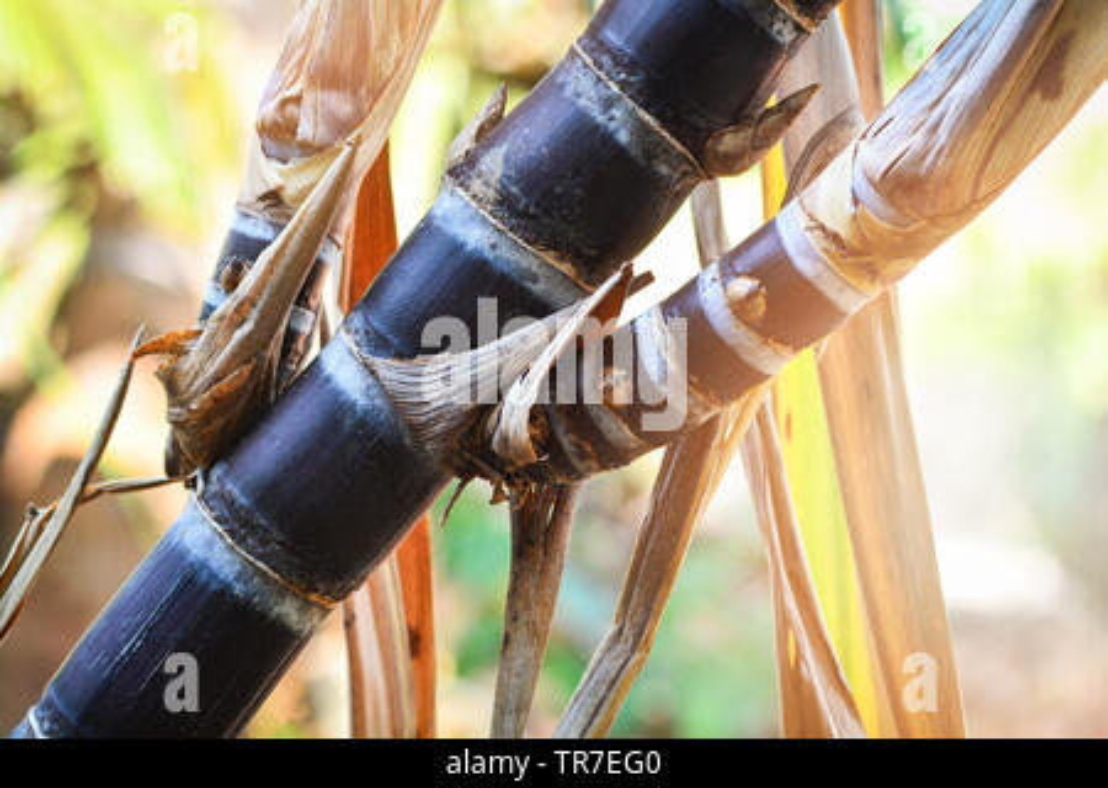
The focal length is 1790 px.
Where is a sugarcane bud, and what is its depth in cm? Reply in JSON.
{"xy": [754, 136], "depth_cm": 35.4}
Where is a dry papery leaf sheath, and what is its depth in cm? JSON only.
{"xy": [244, 336], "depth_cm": 36.4}
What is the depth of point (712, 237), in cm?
42.8
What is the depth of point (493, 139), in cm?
36.6
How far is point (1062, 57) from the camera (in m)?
0.32
